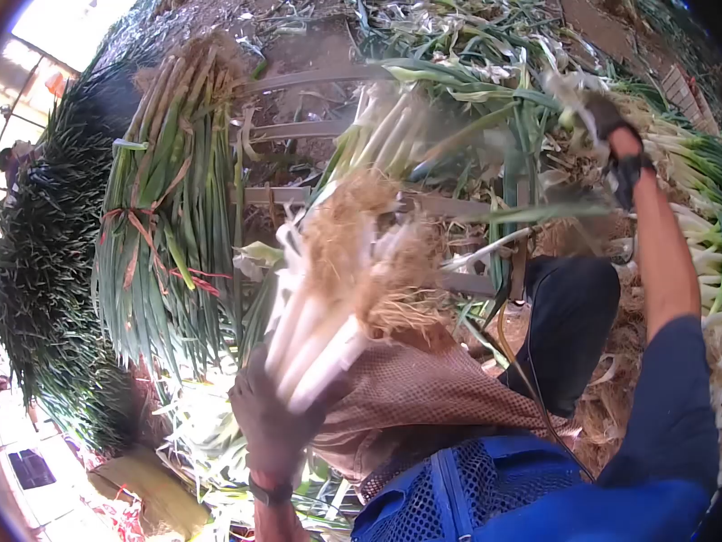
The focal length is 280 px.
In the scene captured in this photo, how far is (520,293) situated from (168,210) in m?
0.82

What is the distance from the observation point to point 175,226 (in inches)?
21.50

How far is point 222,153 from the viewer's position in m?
0.62

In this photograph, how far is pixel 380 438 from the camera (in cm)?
34.5

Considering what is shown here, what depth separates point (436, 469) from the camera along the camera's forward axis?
0.705ft

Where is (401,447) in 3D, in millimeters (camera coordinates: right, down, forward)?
(61, 262, 346)

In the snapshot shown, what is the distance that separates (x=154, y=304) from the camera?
21.87 inches

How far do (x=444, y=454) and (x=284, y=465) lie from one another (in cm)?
18.4

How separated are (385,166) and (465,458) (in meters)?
0.50

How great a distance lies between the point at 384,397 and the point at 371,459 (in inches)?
4.16

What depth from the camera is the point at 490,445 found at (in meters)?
0.24

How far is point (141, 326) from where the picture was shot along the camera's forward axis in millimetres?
530

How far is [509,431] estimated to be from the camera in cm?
31.0

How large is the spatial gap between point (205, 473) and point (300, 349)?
46.67 inches

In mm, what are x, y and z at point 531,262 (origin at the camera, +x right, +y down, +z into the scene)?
(420, -22, 590)

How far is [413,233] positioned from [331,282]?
3.50 inches

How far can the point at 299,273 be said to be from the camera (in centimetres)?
24.3

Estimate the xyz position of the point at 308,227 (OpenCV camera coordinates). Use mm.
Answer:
(-50, -41, 257)
